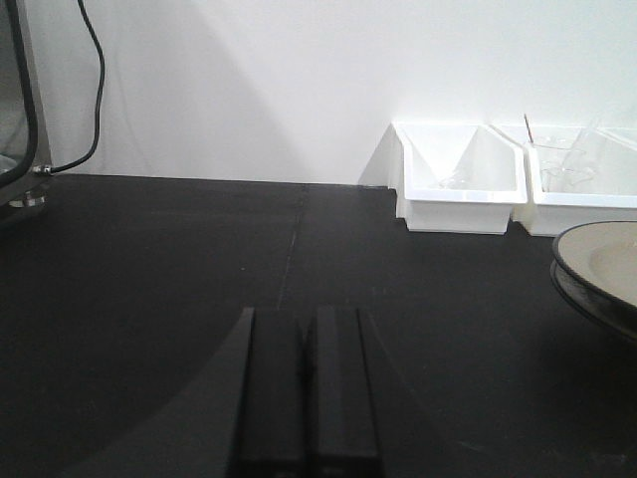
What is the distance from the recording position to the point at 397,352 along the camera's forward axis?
1.405 ft

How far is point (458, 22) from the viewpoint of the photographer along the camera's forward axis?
771mm

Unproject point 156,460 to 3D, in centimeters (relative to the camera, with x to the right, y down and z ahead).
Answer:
(-1.9, 3.1, 6.4)

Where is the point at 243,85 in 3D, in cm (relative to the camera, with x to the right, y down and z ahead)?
(-10.7, -22.4, 82.9)

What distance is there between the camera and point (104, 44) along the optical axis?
2.688 feet

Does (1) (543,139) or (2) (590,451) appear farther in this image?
(1) (543,139)

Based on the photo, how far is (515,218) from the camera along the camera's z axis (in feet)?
2.28

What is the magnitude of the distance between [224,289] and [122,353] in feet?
0.42

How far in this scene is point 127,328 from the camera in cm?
45.7

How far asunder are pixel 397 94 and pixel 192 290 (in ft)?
1.61

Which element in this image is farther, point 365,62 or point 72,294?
point 365,62

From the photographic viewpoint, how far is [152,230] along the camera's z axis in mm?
669

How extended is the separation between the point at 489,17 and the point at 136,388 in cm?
71.5

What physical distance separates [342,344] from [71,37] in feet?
2.88

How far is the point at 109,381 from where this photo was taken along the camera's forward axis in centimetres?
39.0

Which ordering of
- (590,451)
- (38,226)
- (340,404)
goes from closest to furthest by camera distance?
1. (340,404)
2. (590,451)
3. (38,226)

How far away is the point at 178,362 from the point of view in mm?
411

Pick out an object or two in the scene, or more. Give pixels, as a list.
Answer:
- black cable (100, 90)
